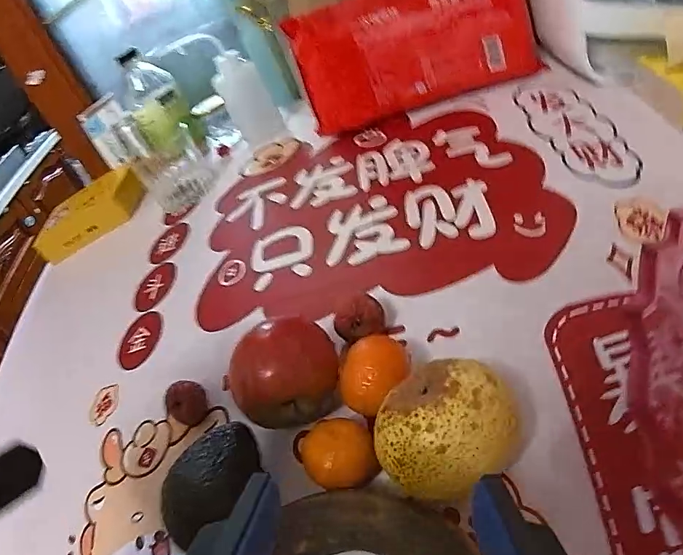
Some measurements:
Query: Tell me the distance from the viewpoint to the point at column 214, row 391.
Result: 30.4 cm.
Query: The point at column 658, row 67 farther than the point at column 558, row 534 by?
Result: 17.7 cm.
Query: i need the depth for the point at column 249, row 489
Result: 9.9 cm.
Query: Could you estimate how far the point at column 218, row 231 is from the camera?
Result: 44.6 cm.
